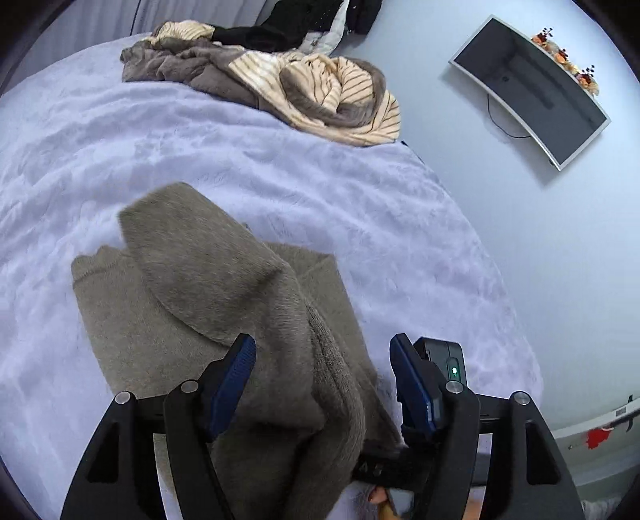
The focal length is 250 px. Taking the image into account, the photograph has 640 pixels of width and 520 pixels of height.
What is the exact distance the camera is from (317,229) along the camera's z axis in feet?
0.935

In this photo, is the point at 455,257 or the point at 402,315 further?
the point at 455,257

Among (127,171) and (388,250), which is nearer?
(127,171)

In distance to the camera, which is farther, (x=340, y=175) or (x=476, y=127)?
(x=476, y=127)

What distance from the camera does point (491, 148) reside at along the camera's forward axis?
0.832 metres

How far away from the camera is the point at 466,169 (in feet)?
3.175

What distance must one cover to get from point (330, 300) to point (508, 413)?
0.192 m

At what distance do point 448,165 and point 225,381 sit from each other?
129.7cm

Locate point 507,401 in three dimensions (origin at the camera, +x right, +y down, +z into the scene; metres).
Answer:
(0.073, 0.051, 0.067)

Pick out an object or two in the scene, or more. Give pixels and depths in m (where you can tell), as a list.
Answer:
- wall TV (531, 88)
- lavender bed cover (279, 172): 0.305 m
- fuzzy grey-brown garment (208, 303): 0.174 m

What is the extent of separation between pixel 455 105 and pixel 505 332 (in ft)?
3.657

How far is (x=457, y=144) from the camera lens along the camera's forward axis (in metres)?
0.958

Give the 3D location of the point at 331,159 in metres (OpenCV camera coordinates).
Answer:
(0.014, -0.173, 0.353)

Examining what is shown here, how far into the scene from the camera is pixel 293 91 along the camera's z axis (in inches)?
14.03

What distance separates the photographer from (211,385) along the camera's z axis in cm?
7.6

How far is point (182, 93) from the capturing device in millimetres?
306

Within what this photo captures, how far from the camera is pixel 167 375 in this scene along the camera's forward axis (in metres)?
0.147

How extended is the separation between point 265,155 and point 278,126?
3.67 inches
